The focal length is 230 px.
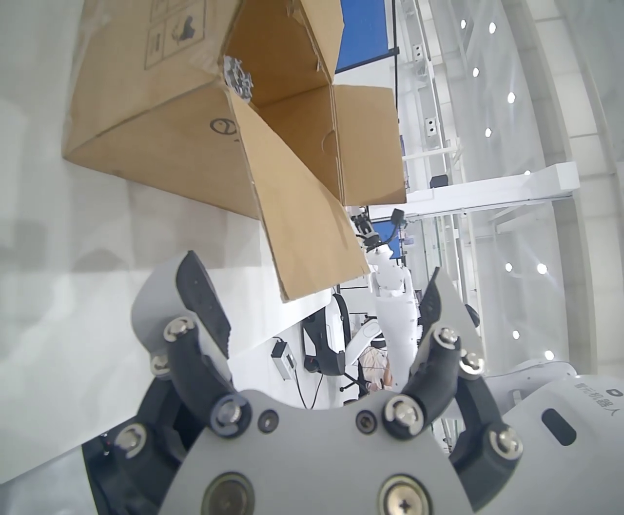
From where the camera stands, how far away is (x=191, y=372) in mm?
64

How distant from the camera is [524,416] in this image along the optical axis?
1.035ft

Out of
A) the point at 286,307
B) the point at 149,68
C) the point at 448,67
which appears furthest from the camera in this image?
the point at 448,67

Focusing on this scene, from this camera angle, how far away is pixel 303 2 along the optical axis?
273mm

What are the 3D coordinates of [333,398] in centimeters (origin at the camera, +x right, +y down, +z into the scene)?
(17.8, 169.0, 275.7)

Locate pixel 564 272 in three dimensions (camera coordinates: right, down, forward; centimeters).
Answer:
(479.6, 29.5, 423.0)

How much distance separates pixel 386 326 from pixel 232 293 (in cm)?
46.0

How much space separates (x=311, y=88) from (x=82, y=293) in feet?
1.45

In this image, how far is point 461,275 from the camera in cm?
597.9

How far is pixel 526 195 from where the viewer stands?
4.27 meters

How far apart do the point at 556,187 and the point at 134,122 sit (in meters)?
5.70

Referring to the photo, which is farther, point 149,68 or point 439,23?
point 439,23

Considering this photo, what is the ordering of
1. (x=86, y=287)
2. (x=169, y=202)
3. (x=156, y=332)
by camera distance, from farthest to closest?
(x=169, y=202)
(x=86, y=287)
(x=156, y=332)

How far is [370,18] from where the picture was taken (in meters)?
2.07

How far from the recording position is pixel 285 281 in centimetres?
10.8

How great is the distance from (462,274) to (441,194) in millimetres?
2245

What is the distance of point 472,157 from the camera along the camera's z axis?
17.168 feet

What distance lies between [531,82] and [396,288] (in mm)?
5796

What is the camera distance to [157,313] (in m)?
0.07

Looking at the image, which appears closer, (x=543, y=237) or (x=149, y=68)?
(x=149, y=68)

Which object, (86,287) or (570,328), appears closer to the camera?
(86,287)

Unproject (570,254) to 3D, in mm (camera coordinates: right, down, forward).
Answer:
(4750, -56, 4058)

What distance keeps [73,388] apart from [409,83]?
697.6cm
